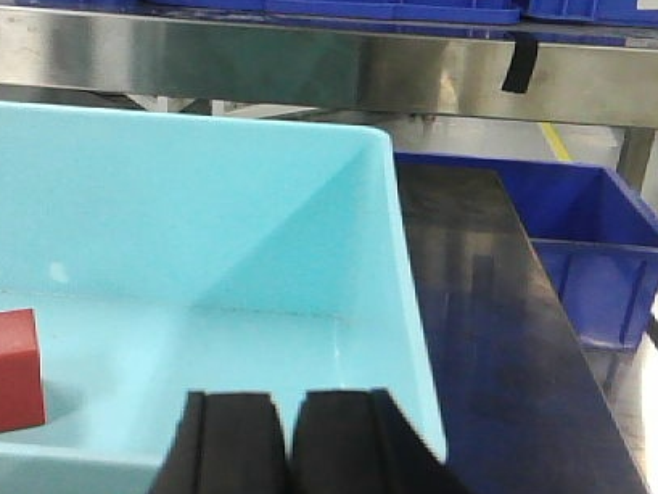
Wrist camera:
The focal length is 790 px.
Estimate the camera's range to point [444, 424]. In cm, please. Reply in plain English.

The depth of point [444, 424] is 33.9 cm.

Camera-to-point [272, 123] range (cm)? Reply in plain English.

The camera is separated from point [272, 123] by 36.6 cm.

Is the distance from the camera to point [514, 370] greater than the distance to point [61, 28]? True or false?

False

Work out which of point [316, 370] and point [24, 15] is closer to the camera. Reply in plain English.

Between point [24, 15] and point [316, 370], the nearer to the camera turns out to be point [316, 370].

